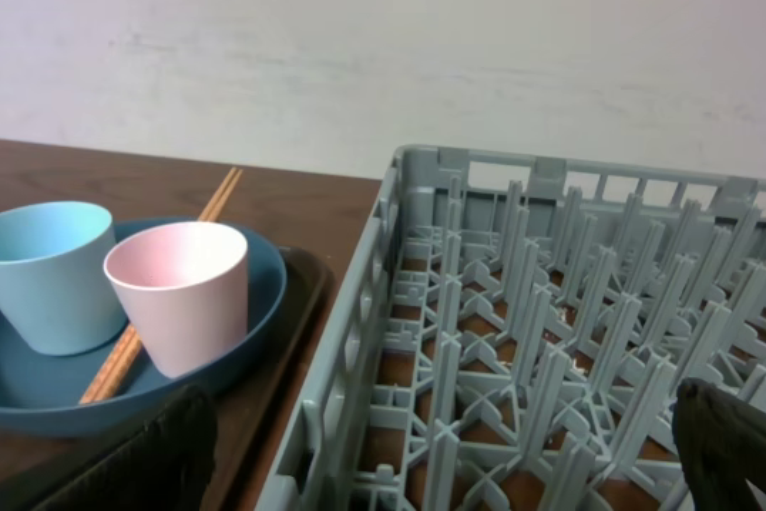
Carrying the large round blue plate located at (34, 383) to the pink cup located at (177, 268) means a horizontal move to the right in the frame.
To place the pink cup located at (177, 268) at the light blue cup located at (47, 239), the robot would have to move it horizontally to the left in the image.
